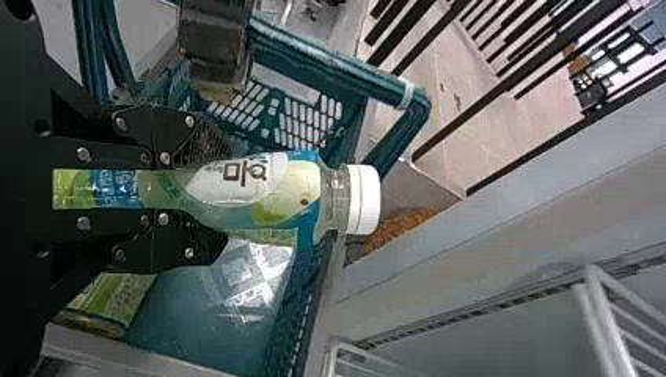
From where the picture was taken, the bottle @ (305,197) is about 6.0 in away.
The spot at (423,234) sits 11.6 in from the camera.
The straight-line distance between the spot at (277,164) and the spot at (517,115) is 100.9 in.
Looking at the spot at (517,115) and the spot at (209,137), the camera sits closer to the spot at (209,137).
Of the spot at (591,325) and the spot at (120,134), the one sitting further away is the spot at (591,325).
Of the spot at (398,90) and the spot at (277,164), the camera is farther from the spot at (398,90).
